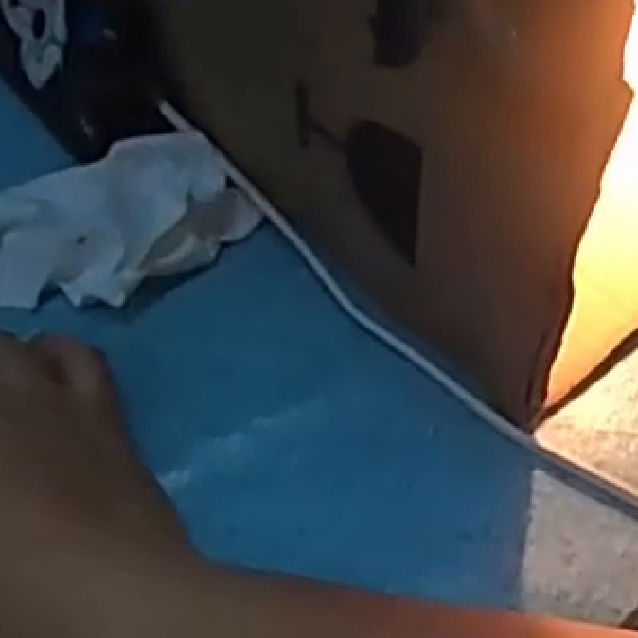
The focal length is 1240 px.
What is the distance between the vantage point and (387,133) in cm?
37.2

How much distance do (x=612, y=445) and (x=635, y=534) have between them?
33 millimetres

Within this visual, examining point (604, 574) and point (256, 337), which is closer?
point (604, 574)

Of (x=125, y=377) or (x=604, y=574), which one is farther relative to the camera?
(x=125, y=377)

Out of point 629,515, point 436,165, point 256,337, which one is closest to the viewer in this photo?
point 436,165

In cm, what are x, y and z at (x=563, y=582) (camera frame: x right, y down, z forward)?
(7.6, 8.2, 38.3)

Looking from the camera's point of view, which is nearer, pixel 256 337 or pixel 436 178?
pixel 436 178

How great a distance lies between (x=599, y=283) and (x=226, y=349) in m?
0.141

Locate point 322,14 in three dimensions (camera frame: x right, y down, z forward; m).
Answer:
(0.001, -0.088, 0.360)

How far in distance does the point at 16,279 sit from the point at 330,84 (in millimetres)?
142

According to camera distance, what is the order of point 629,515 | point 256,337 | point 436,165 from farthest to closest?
point 256,337
point 629,515
point 436,165

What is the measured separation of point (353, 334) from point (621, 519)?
0.371ft

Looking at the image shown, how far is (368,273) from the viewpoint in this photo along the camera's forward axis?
43.0 cm

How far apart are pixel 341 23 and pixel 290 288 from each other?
0.123 m

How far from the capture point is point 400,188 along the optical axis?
1.254 feet

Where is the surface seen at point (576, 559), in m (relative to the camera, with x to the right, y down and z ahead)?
(0.081, 0.076, 0.389)

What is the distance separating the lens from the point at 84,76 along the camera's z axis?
48.2 cm

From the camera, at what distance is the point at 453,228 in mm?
371

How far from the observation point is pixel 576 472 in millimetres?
405

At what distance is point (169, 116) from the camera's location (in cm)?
48.4

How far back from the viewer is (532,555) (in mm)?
390

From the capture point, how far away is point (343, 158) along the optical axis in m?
0.401

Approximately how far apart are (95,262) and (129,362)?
0.137 feet
